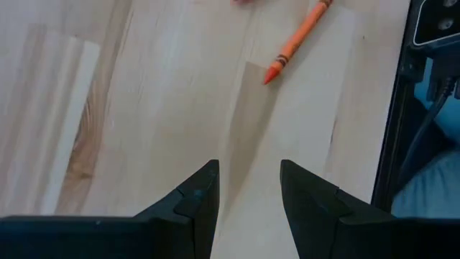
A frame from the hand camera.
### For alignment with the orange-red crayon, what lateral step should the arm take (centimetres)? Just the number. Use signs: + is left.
-3.4

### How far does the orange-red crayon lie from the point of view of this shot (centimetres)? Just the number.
17.1

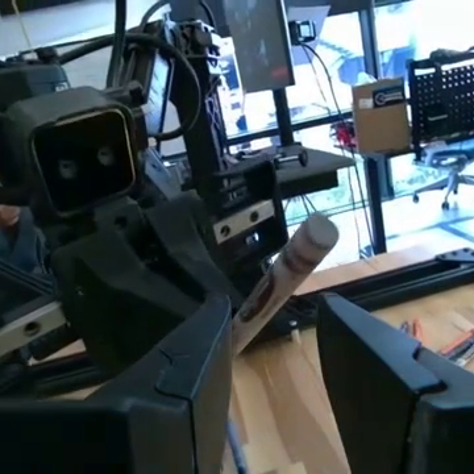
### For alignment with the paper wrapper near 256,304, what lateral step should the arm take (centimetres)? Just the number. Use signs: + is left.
+0.6

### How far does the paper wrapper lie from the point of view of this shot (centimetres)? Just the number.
12.6

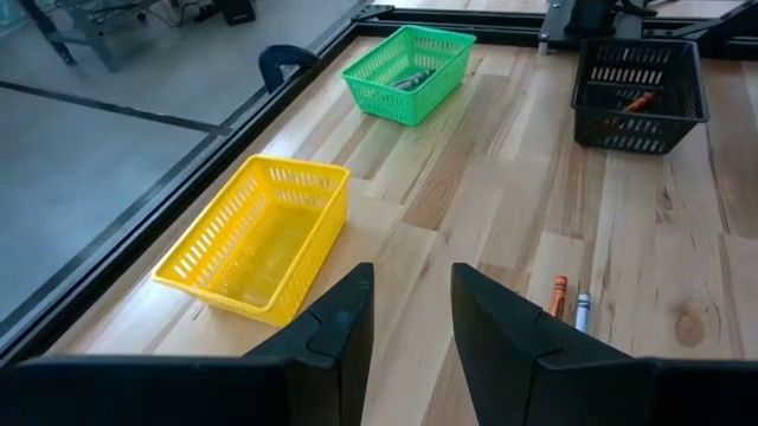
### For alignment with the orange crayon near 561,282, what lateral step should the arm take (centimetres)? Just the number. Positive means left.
-13.2

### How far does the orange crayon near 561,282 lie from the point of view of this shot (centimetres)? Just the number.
30.2

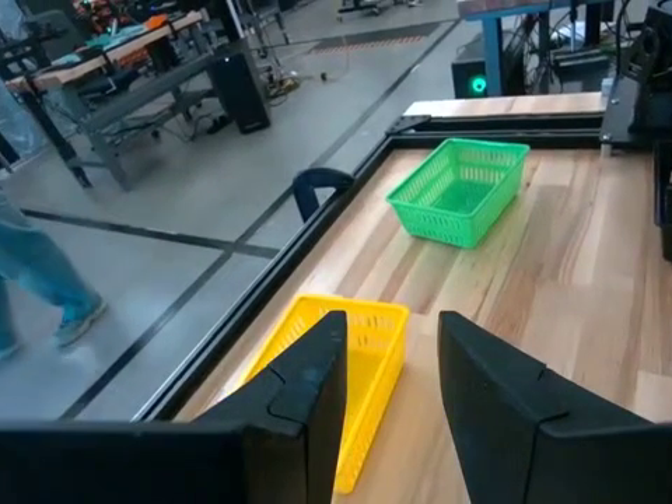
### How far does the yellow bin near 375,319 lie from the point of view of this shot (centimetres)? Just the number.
39.6

